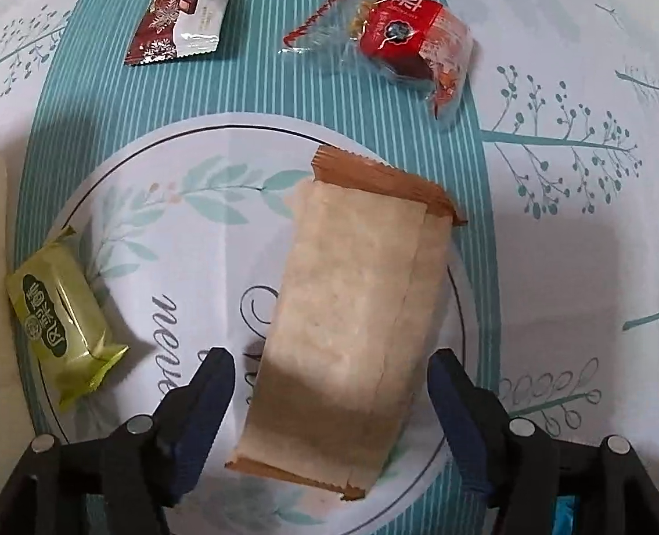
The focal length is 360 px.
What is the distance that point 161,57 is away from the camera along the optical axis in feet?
0.415

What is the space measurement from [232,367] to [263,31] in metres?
0.141

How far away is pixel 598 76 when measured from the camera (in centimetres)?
14.6

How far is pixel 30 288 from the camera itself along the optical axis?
0.350 feet

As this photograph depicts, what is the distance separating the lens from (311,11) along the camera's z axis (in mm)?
137

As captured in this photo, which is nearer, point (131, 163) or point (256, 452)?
point (256, 452)

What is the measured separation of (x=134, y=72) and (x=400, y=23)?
4.68 inches

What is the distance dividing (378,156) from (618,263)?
0.435 feet

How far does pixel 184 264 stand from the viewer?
0.126m

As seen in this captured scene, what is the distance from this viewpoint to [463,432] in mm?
76

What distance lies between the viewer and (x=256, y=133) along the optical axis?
13.1 cm

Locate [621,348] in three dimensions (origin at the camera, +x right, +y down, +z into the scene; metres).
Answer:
(0.148, 0.041, 0.133)

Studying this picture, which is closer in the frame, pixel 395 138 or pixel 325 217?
pixel 325 217

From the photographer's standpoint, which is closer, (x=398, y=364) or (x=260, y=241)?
(x=398, y=364)

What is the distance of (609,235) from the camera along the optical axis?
5.40 inches

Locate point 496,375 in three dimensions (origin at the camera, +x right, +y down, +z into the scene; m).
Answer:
(0.067, 0.043, 0.129)

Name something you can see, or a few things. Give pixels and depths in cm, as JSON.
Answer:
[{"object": "tablecloth", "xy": [562, 115], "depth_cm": 14.1}]

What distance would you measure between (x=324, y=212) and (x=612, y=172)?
158 mm
